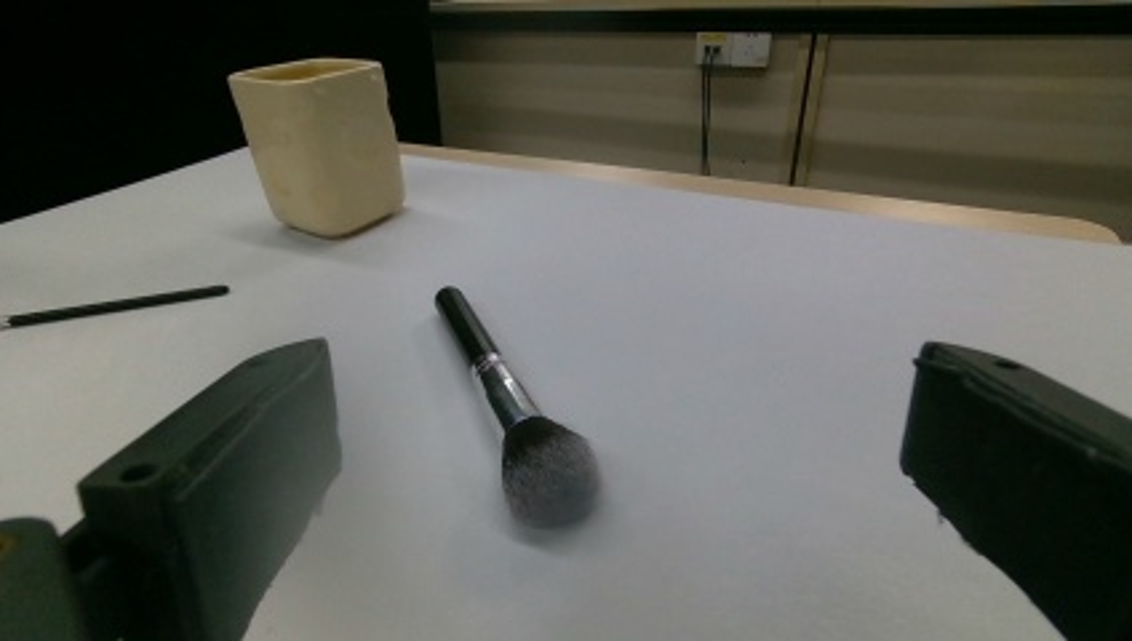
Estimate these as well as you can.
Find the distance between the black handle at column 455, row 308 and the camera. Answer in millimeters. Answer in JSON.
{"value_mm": 299}
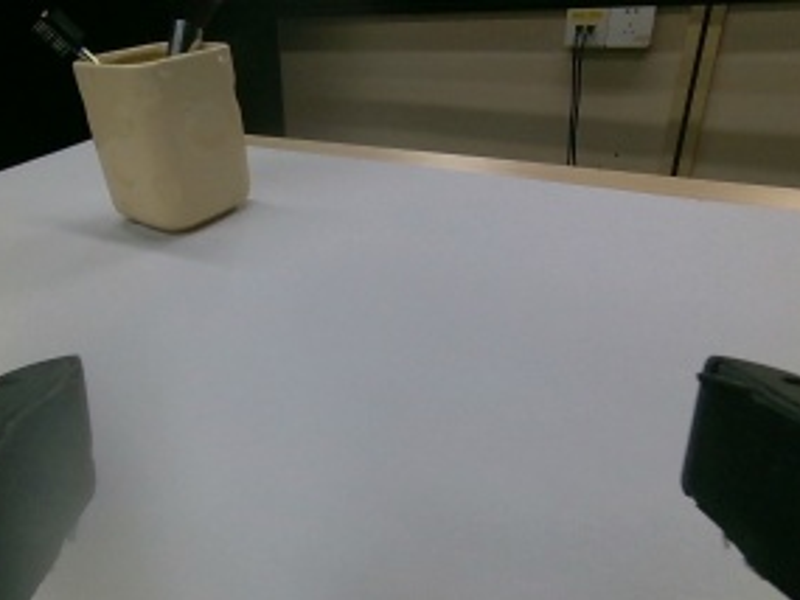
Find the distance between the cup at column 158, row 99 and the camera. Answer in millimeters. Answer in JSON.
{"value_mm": 367}
